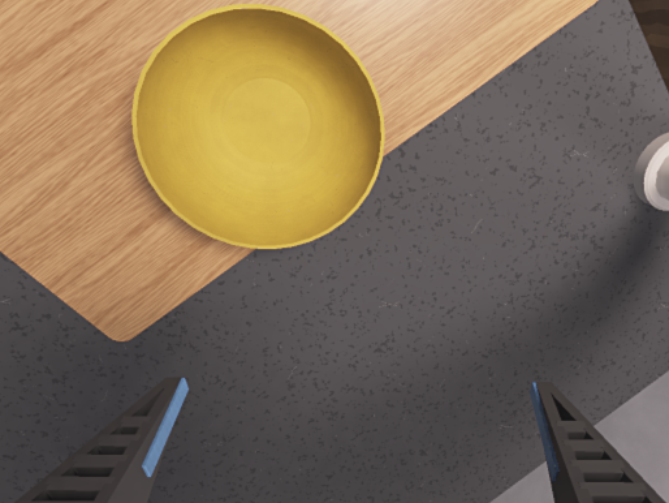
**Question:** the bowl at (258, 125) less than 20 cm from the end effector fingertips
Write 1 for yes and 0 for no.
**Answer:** 0

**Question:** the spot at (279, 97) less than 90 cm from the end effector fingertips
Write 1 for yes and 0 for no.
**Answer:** 1

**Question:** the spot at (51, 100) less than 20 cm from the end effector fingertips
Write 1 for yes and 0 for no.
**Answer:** 0

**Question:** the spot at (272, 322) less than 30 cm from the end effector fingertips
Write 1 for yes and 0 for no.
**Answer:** 0

